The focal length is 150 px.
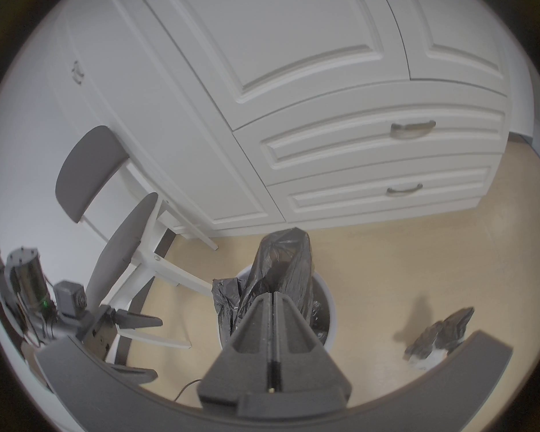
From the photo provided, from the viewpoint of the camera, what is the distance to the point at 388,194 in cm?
35.9

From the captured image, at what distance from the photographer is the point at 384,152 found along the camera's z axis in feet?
0.90

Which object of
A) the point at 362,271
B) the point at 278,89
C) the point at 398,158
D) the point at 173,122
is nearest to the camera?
the point at 278,89

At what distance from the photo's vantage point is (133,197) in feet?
2.12

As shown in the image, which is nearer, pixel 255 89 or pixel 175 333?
pixel 255 89

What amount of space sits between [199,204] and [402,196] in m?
0.73

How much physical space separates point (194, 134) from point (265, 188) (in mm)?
255

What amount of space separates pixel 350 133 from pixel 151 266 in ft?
1.66

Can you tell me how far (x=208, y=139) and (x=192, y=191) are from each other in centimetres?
24.8

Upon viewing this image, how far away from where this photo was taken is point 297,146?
1.052 feet

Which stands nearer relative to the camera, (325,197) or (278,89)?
(278,89)

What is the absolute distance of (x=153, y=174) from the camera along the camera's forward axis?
486 mm

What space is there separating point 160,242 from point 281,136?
1145mm

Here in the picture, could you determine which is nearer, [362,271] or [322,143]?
[322,143]

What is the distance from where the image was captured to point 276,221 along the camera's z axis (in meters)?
0.57

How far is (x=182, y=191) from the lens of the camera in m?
0.54

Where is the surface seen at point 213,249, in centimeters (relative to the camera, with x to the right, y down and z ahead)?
(-31.3, 18.3, 77.5)

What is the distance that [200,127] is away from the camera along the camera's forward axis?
320 millimetres

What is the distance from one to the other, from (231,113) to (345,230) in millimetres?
510

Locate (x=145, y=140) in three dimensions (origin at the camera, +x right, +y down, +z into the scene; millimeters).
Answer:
(-403, -247, 361)

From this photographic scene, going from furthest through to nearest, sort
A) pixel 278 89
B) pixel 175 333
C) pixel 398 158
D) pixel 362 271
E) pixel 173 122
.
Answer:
pixel 175 333, pixel 362 271, pixel 173 122, pixel 398 158, pixel 278 89

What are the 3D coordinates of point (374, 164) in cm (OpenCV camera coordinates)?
(25.3, -12.6, 30.5)

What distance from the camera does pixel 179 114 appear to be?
0.29m
